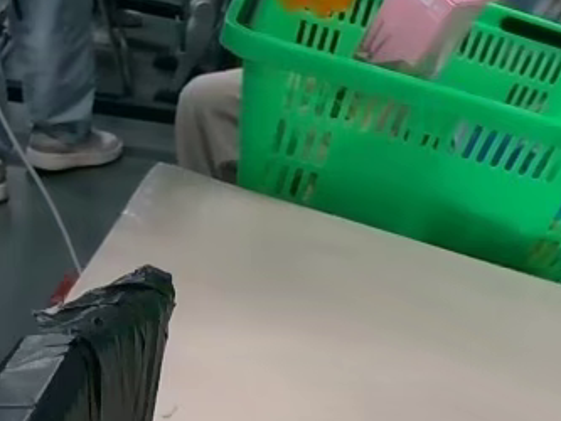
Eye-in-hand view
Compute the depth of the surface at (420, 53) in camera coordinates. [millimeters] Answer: 582 mm
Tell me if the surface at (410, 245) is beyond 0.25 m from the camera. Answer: yes
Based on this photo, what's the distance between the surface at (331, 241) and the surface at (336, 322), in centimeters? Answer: 8.8 cm
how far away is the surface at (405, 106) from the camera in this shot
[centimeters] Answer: 52.2 cm
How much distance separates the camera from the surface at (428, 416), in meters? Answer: 0.389 m
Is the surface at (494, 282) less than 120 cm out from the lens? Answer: yes
